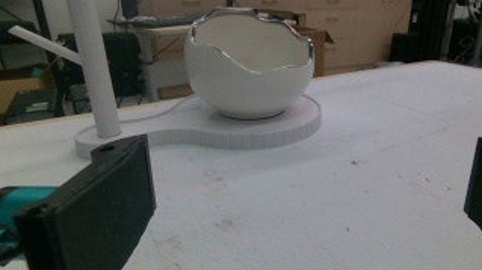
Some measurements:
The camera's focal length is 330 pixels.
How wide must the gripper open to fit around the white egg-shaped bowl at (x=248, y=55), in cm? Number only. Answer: 12.2
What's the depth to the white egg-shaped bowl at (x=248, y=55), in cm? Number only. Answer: 38.3
